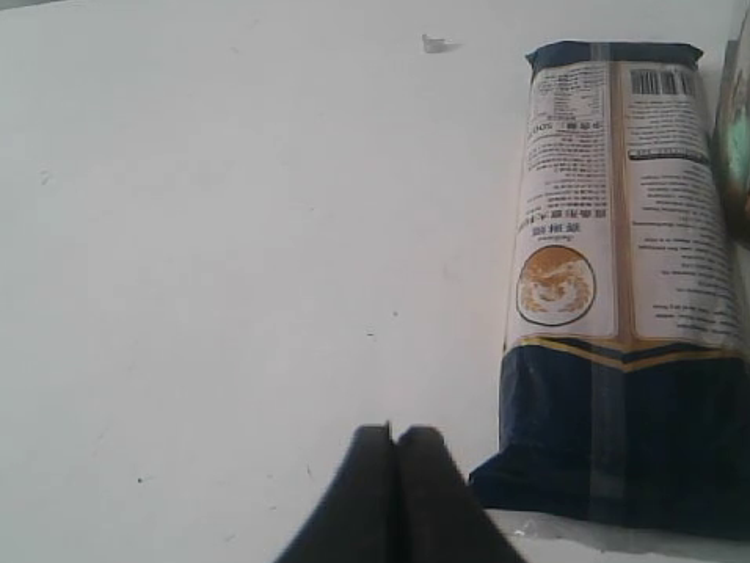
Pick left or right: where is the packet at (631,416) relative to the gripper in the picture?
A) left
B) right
B
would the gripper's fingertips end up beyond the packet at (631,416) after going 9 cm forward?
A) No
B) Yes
A
